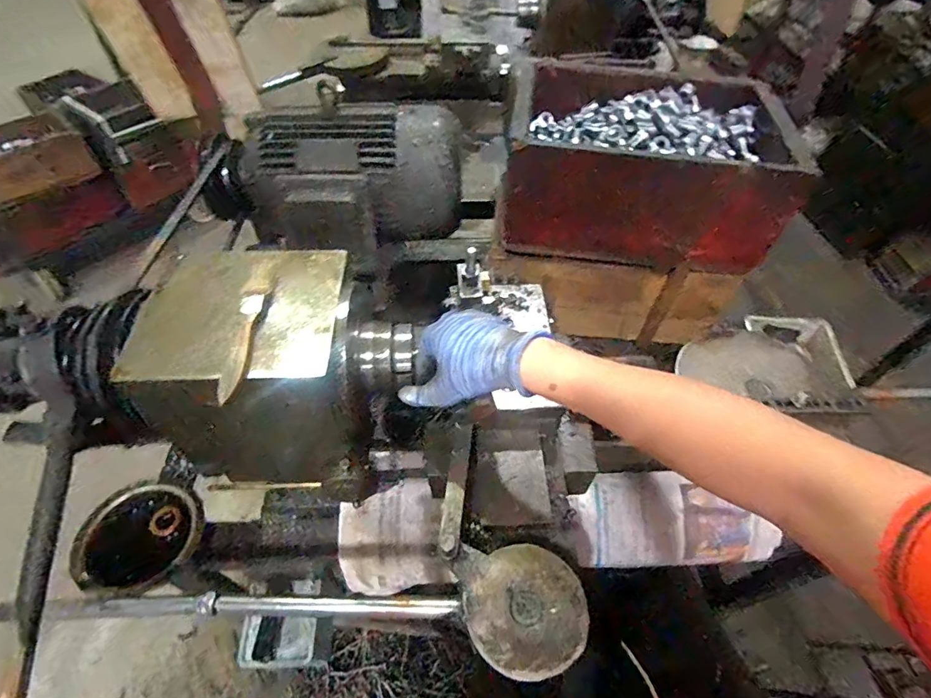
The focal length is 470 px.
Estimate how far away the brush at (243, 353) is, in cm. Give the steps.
Edge pixels: (262, 263), (227, 402)
Physical span across the view: about 12.1 cm
Span in the image = sqrt((262 - 227)^2 + (402 - 263)^2) = 143 px
Depth = focal length * physical span / span in the image = 470 * 12.1 / 143 = 39.8 cm
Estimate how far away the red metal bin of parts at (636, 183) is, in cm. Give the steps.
Edge pixels: (507, 151), (816, 184)
Physical span across the view: about 43.6 cm
Span in the image = sqrt((816 - 507)^2 + (184 - 151)^2) = 311 px
Depth = focal length * physical span / span in the image = 470 * 43.6 / 311 = 65.9 cm
